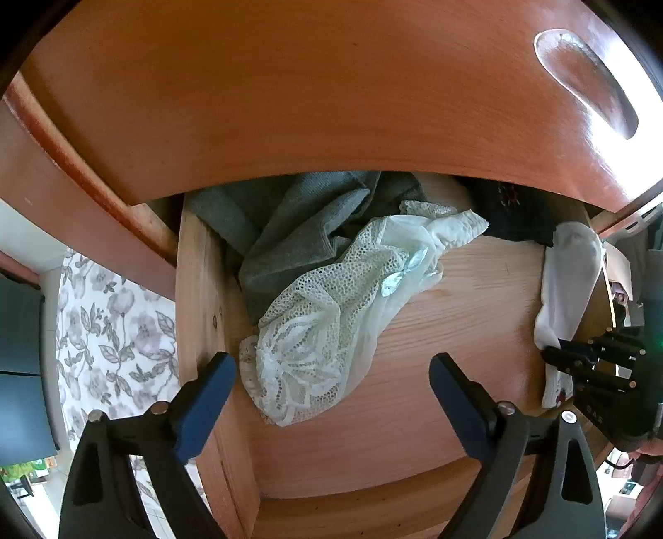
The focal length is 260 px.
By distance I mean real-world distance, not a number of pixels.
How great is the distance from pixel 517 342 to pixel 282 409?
0.666 feet

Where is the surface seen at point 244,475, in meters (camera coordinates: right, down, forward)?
(-0.053, 0.116, 0.116)

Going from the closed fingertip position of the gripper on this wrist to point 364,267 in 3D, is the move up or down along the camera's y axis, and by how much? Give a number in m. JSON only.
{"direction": "up", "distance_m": 0.045}

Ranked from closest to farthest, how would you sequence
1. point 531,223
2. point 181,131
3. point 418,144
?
point 181,131, point 418,144, point 531,223

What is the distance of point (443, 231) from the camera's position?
159 mm

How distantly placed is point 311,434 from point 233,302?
10.4 centimetres

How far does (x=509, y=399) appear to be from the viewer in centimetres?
16.6

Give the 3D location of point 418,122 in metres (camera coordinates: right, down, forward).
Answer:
(0.028, -0.051, 0.064)

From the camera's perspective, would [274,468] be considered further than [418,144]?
Yes

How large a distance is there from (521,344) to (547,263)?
0.341ft

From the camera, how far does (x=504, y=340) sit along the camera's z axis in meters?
0.179

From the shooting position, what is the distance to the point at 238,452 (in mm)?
120

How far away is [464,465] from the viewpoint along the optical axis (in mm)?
139

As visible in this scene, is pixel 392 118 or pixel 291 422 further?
pixel 291 422

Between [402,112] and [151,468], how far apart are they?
12.2cm

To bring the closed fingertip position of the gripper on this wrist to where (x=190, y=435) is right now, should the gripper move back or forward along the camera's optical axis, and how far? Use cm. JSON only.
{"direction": "back", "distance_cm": 6.8}

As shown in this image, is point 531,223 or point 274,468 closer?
point 274,468

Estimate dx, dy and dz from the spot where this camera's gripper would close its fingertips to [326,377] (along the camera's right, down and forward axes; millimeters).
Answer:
(-2, 21, 16)

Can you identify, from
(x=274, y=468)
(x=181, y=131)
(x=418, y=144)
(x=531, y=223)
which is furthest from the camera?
(x=531, y=223)

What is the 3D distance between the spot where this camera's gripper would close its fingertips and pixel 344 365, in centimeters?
2.6

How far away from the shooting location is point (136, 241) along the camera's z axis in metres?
0.091

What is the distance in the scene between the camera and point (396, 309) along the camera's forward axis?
15.9 centimetres

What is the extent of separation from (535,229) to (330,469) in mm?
282

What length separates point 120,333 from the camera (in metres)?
0.303

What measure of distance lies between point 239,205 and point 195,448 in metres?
0.111

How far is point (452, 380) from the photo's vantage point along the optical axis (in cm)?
8.5

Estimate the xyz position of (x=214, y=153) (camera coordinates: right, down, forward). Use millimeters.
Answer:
(-37, -42, 67)
